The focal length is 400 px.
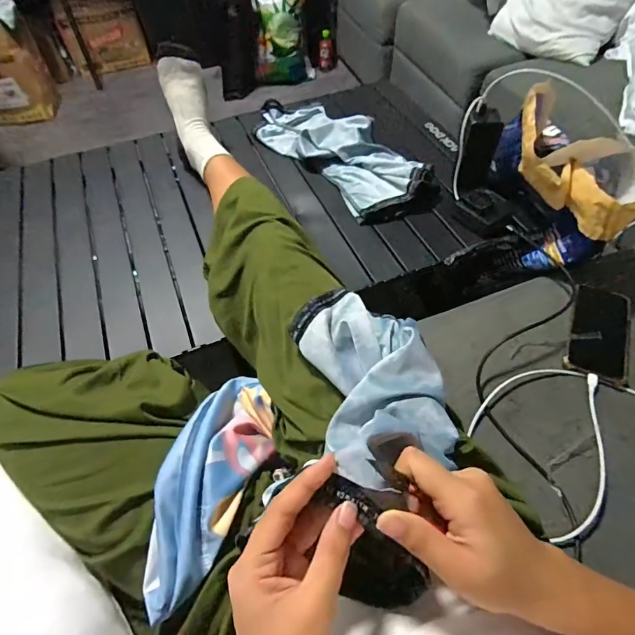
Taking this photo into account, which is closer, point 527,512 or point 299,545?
point 299,545

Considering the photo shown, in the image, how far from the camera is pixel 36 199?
790 mm

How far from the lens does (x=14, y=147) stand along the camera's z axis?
1690mm

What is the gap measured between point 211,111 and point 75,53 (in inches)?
28.11

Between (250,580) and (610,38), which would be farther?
(610,38)

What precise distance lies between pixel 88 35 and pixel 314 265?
2095mm

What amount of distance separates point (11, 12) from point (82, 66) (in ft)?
1.395

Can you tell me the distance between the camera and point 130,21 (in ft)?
6.068

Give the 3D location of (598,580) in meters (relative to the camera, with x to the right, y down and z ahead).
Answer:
(0.185, 0.173, 0.266)

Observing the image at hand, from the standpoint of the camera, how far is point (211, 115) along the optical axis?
1.870m

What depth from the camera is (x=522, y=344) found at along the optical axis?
1.962 ft

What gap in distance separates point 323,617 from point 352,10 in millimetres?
2174

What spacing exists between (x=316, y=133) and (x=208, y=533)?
0.711 meters

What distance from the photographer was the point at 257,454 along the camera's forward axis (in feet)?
1.468

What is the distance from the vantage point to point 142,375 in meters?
0.467

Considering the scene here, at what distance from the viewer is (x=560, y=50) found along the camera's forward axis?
1.143 meters

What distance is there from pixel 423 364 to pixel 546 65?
46.92 inches

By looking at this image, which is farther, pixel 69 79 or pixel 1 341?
pixel 69 79

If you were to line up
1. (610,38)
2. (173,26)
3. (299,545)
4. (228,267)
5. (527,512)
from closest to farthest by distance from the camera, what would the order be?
1. (299,545)
2. (527,512)
3. (228,267)
4. (610,38)
5. (173,26)

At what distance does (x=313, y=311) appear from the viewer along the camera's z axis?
1.477 ft

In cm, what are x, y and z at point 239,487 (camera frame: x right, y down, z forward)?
(-8.0, 17.5, 41.4)

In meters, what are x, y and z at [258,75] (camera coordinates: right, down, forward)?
(-0.273, -1.118, 1.857)

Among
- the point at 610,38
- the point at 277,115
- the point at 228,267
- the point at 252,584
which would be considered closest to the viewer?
the point at 252,584
